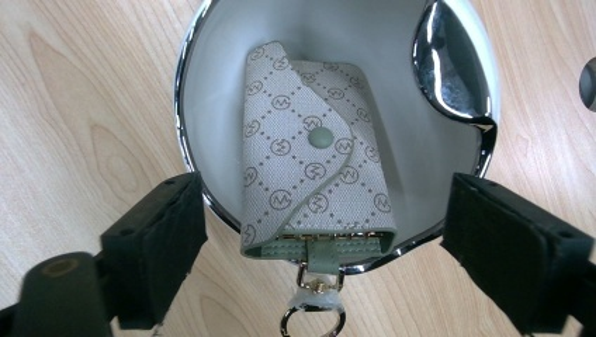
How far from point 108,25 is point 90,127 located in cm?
5.9

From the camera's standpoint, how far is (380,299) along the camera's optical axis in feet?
0.767

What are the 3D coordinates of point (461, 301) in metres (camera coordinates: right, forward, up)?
(0.137, 0.254, -0.111)

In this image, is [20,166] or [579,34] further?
[579,34]

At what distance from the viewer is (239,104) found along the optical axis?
0.156m

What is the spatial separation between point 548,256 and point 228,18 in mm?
135

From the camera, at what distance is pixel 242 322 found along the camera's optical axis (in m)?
0.208

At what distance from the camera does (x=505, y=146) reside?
0.826ft

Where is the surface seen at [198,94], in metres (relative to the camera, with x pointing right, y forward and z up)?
(-0.043, 0.134, 0.032)

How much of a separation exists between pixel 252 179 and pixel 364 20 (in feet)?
0.316

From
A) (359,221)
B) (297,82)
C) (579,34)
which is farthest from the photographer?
(579,34)

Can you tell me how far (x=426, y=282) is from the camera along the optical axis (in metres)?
0.243

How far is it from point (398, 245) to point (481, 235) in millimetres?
56

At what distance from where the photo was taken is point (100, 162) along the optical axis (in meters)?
0.179

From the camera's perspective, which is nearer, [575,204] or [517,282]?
[517,282]

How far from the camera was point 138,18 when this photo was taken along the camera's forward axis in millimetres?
178

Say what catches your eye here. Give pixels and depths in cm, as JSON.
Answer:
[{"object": "white round chrome-rimmed bowl", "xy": [210, 56], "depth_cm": 13.6}, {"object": "green snap button", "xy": [321, 138], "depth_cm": 12.9}]

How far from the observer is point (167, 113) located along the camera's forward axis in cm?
18.6
